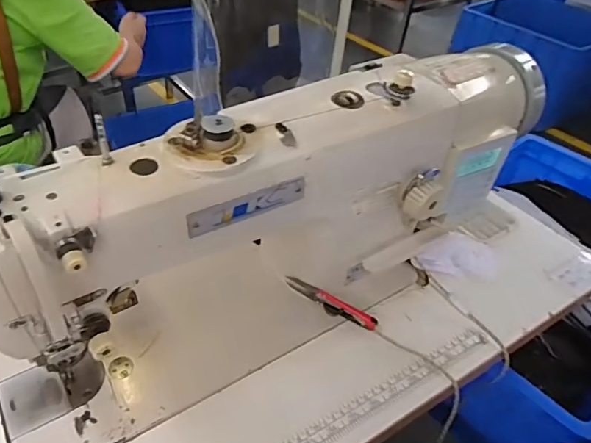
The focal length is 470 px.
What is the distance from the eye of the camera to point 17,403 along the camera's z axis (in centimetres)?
40.7

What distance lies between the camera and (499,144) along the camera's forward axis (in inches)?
21.05

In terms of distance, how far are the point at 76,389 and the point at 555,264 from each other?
571 mm

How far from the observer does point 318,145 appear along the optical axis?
397 mm

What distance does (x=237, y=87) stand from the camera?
674 mm

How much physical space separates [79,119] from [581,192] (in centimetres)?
121.6

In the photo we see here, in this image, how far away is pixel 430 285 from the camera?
577 millimetres

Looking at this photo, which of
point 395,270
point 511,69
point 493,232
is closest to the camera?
point 511,69

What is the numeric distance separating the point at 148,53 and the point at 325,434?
1.171 metres

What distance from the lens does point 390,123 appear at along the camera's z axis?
0.440 metres

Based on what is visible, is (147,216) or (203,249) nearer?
(147,216)

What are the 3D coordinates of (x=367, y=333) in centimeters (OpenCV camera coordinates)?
(7.2, 11.9, 51.5)

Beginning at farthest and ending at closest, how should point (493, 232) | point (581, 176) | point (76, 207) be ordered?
point (581, 176) > point (493, 232) > point (76, 207)

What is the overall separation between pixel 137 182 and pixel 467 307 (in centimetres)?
39.9

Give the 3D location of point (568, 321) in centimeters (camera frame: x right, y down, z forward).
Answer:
(38.7, 14.7, 75.6)

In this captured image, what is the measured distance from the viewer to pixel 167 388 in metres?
0.444

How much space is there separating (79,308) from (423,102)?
1.142 feet

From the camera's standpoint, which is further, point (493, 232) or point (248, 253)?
point (493, 232)

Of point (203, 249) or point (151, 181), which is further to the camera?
point (203, 249)

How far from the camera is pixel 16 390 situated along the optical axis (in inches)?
16.39

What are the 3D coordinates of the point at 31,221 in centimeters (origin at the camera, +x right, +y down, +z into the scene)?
(-17.6, 0.0, 28.8)

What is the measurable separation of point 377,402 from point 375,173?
0.218 meters

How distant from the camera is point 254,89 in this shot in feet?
2.291
